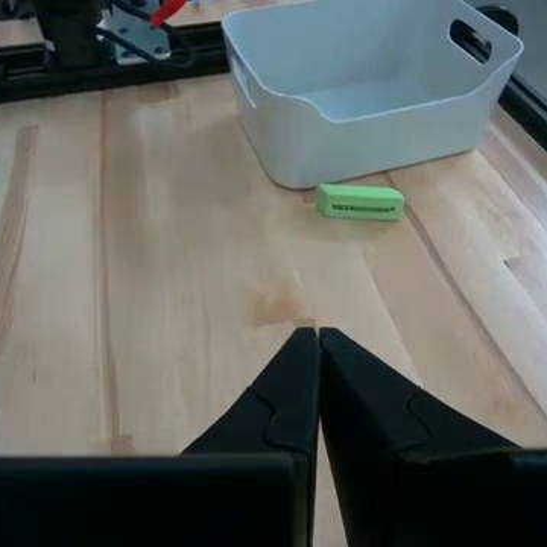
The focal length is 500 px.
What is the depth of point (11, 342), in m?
0.283
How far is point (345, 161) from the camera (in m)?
0.356
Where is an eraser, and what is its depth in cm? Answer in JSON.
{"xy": [360, 201], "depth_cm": 33.7}
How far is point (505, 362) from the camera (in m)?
0.273
